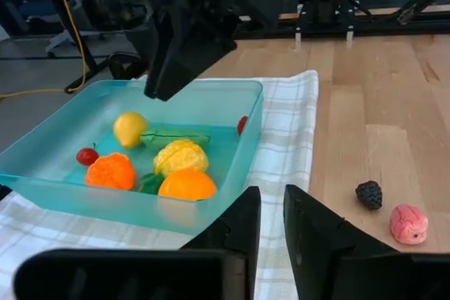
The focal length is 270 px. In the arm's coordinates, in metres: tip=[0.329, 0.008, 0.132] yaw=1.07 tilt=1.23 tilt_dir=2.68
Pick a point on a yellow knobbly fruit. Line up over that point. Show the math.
Yellow knobbly fruit: at (182, 155)
Where the gripper would land: below the picture
Gap right in the picture ≈ -0.089 m
Gap up in the picture ≈ 0.142 m
Picture right, in the arm's axes = (cos(yaw), sin(yaw)) = (cos(1.07), sin(1.07)) = (0.480, 0.877)
Picture up, in the arm's axes = (-sin(yaw), cos(yaw)) = (-0.877, 0.480)
Move = gap right × picture right + gap up × picture up = -0.089 × (0.480, 0.877) + 0.142 × (-0.877, 0.480) = (-0.167, -0.010) m
Target = tip + move = (0.329, 0.008) + (-0.167, -0.010) = (0.162, -0.002) m
Distance to move = √((-0.167)² + (-0.010)²) = 0.167 m
Lined up before moving (within 0.02 m)? 0.167 ≥ 0.02, so no
